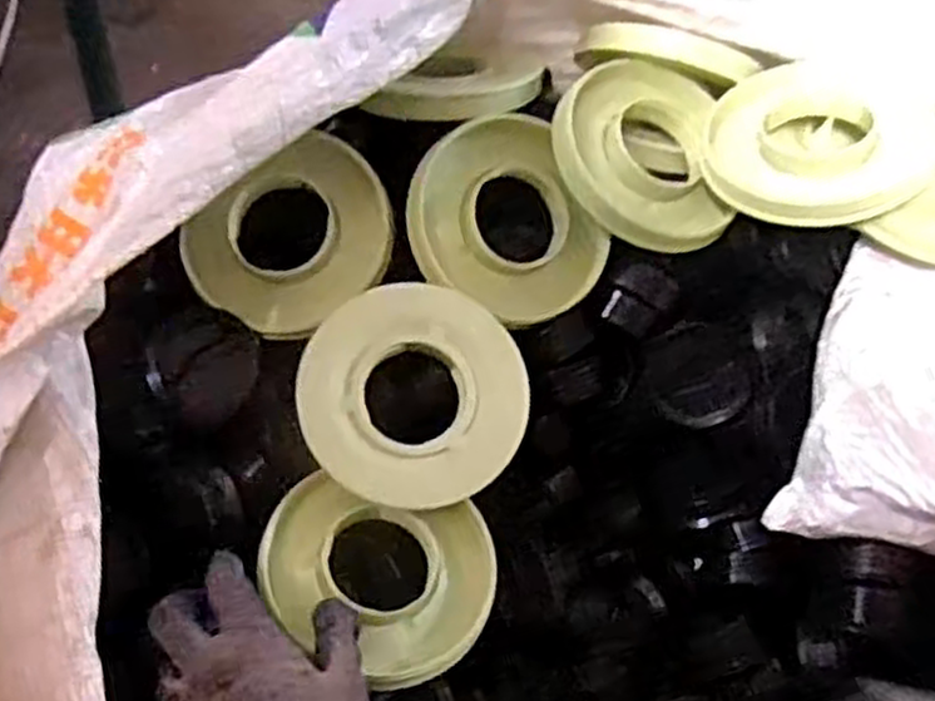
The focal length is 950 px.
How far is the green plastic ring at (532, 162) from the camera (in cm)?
58.3
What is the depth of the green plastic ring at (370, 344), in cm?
54.8
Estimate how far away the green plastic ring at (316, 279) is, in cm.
58.1
